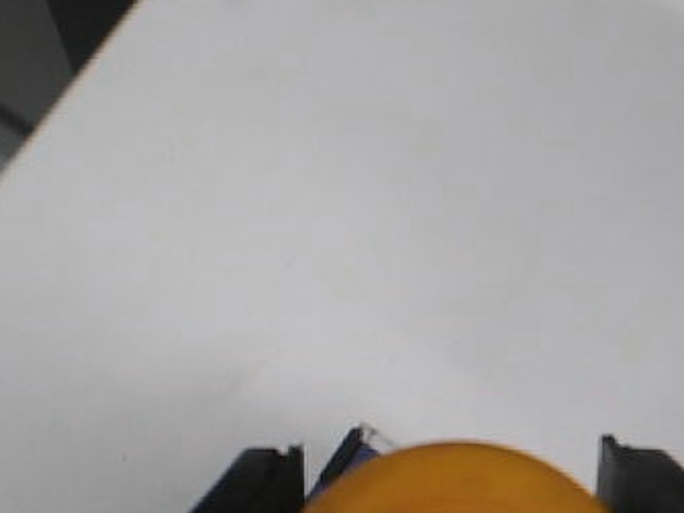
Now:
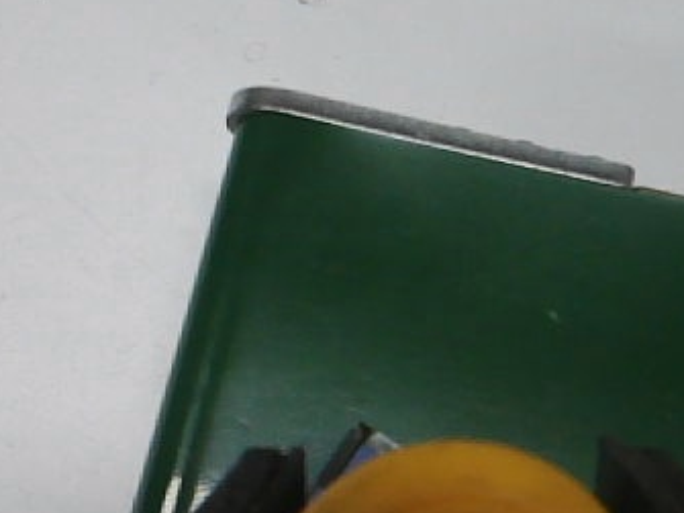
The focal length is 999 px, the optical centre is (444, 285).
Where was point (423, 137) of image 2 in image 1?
out of view
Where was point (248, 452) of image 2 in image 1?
on the gripper
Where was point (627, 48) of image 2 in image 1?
out of view
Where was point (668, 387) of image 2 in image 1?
out of view
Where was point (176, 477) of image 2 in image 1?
out of view
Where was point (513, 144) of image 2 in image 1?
out of view
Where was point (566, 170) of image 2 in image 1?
out of view
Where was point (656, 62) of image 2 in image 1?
out of view
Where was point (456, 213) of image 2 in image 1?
out of view
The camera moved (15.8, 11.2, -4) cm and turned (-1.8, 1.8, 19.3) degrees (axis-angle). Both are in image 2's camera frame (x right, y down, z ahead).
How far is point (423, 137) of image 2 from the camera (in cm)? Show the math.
Same point in image 1: out of view, so can't triangulate
Depth by eye ≈ 19.6 cm
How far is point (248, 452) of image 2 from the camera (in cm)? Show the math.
Same point in image 1: it moves with the camera, so can't triangulate
Depth by eye ≈ 11.9 cm
